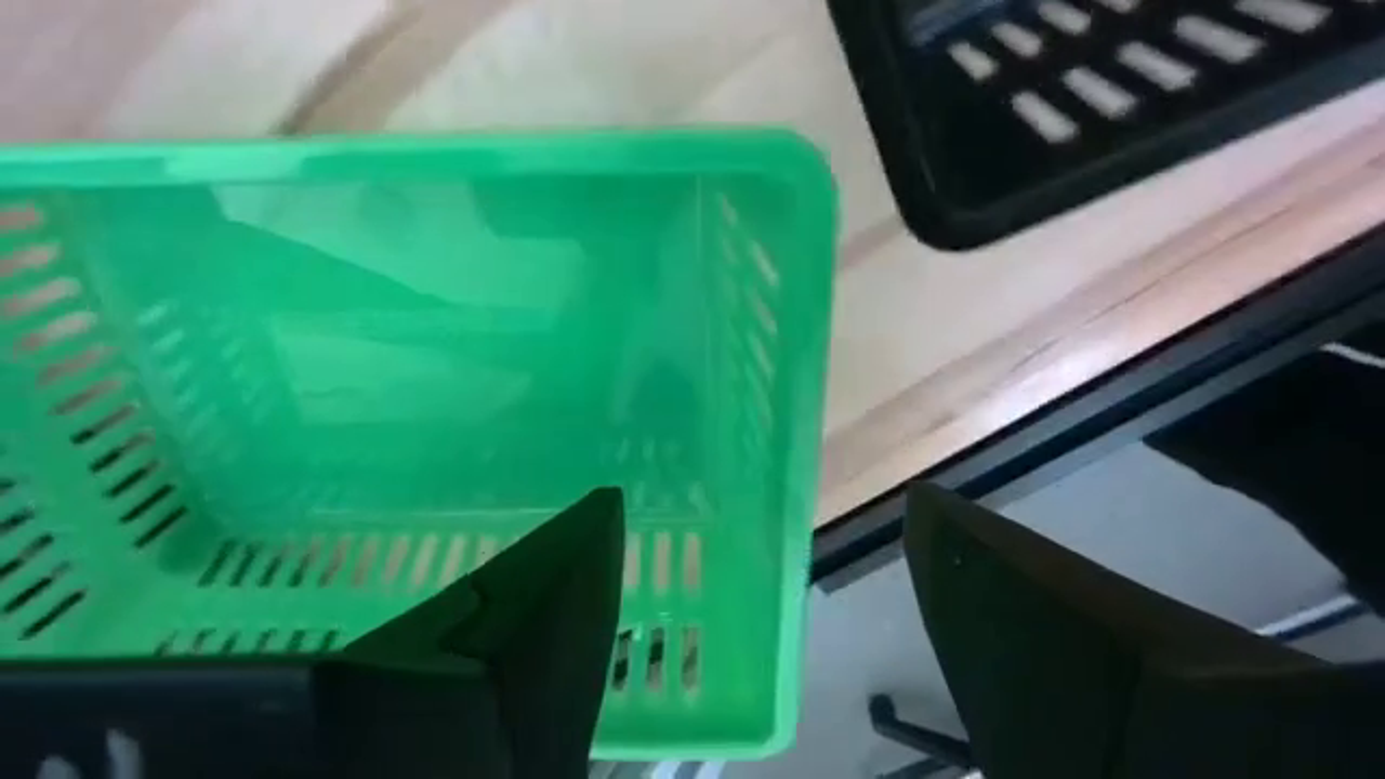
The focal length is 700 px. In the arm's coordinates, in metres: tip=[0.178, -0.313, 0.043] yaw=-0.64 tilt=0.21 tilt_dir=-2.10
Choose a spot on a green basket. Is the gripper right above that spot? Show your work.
Green basket: pixel (412, 412)
Where the gripper would land: (742, 369)
Offset right in the picture ≈ -0.076 m
Offset up in the picture ≈ -0.014 m
Picture right, in the arm's axes = (cos(yaw), sin(yaw)) = (cos(-0.64), sin(-0.64)) = (0.802, -0.597)
Picture up, in the arm's axes = (-sin(yaw), cos(yaw)) = (0.597, 0.802)
Move = offset right × picture right + offset up × picture up = -0.076 × (0.802, -0.597) + (-0.014) × (0.597, 0.802) = (-0.069, 0.034) m
New position = tip + move = (0.178, -0.313) + (-0.069, 0.034) = (0.109, -0.279) m
Length of the move = √((-0.069)² + 0.034²) = 0.077 m
Lined up (within 0.02 m)? 0.077 ≥ 0.02, so no
